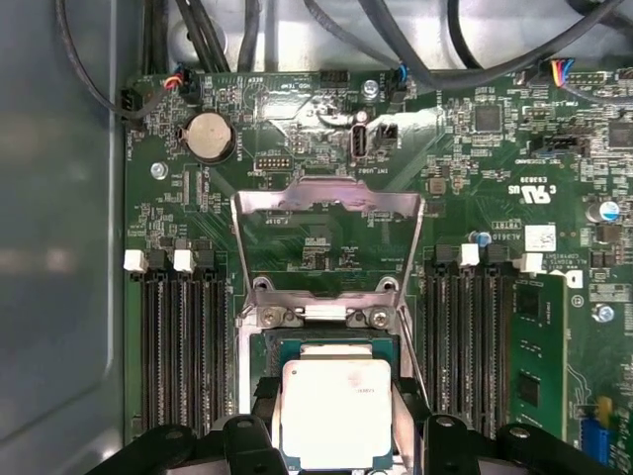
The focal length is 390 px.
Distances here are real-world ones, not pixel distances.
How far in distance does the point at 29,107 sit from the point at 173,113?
61 mm

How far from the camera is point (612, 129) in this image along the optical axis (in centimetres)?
16.9

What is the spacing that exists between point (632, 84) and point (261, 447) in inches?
8.19

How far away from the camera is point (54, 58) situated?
13.5cm

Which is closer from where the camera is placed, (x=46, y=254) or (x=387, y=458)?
(x=46, y=254)

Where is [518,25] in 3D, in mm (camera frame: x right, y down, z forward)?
(98, -104, 186)

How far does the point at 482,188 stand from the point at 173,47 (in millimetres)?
162

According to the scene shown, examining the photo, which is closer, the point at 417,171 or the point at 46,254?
the point at 46,254

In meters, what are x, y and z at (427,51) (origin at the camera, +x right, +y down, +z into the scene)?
(0.054, -0.091, 0.187)

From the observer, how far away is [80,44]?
0.487 ft

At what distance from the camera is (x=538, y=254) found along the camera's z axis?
0.15 meters

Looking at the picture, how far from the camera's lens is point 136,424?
0.569 feet

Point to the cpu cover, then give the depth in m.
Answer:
(326, 196), 0.172 m

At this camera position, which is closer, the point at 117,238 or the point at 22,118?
the point at 22,118

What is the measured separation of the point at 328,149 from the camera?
0.571 feet

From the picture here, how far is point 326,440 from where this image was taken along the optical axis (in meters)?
0.15

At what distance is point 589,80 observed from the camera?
17.1 centimetres

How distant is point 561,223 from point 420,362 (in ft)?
0.28
